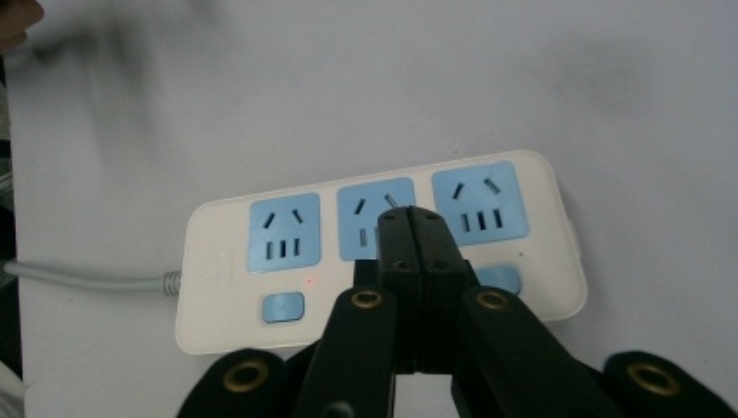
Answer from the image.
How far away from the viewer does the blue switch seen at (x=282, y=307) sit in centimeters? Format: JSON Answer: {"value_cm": 15.4}
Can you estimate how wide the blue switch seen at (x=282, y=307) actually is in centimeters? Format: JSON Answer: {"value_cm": 1.1}
